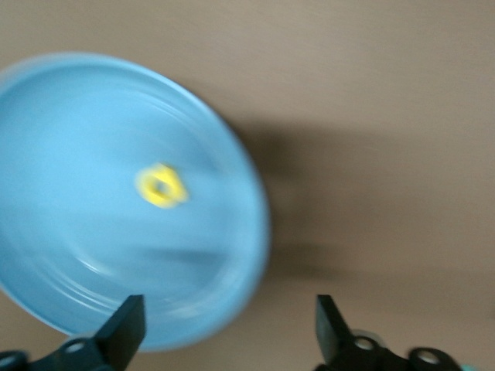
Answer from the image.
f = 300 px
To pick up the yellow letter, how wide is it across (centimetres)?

2.8 cm.

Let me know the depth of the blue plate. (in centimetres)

18.2 cm.

